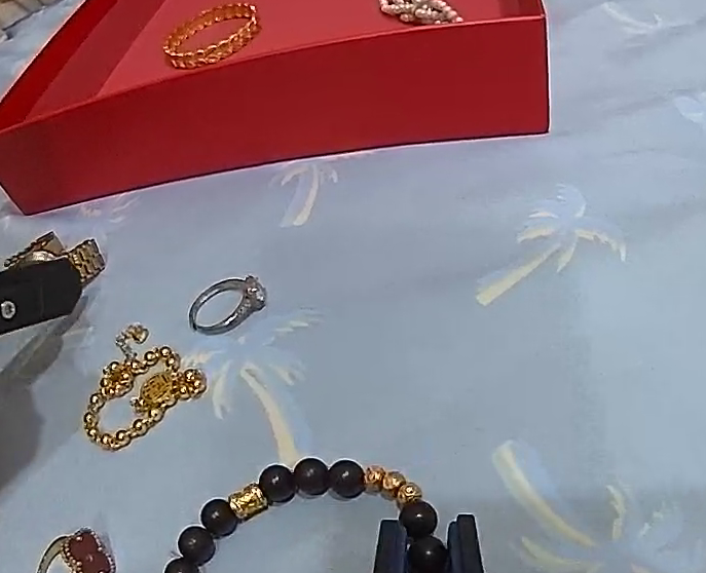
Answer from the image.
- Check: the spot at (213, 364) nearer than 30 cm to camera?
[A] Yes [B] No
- A
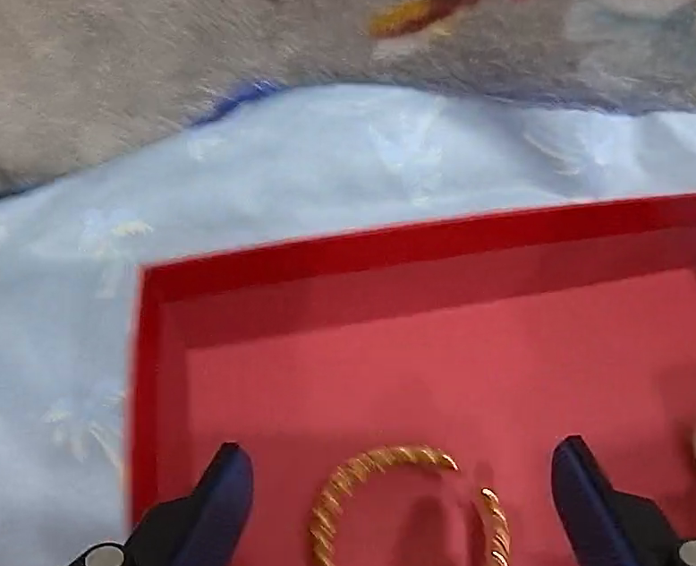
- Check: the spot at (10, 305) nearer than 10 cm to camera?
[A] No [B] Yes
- A
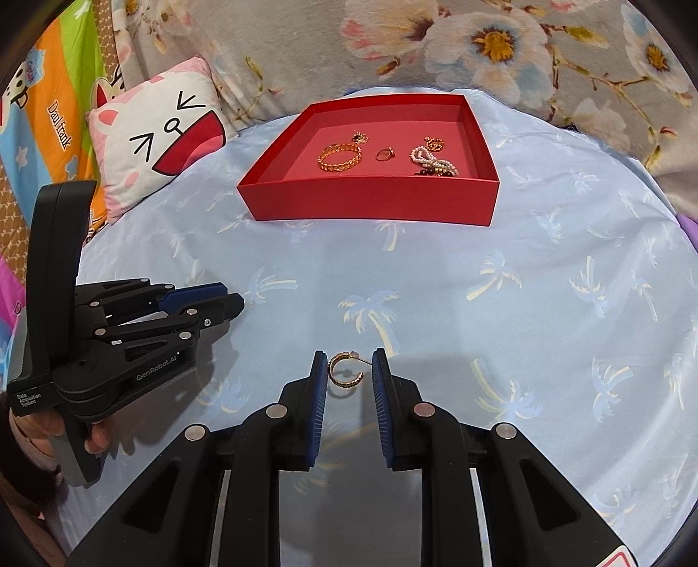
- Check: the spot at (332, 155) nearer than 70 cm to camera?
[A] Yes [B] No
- A
